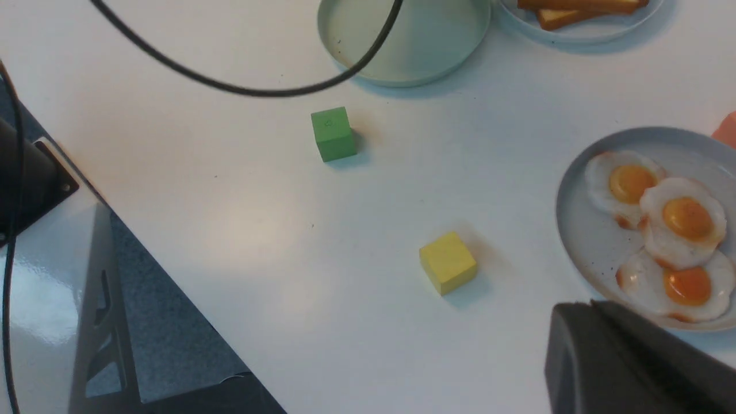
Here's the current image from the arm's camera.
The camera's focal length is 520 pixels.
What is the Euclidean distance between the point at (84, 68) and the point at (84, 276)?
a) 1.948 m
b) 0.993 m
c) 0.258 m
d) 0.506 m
c
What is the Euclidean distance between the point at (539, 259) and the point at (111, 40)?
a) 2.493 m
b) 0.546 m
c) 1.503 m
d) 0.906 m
b
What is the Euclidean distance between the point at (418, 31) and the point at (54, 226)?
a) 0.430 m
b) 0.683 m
a
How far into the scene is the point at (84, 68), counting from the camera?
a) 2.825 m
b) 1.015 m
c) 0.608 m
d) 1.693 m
c
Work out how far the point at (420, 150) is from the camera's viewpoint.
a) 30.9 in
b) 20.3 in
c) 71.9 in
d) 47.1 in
b
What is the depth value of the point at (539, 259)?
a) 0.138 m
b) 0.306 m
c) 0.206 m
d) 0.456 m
d
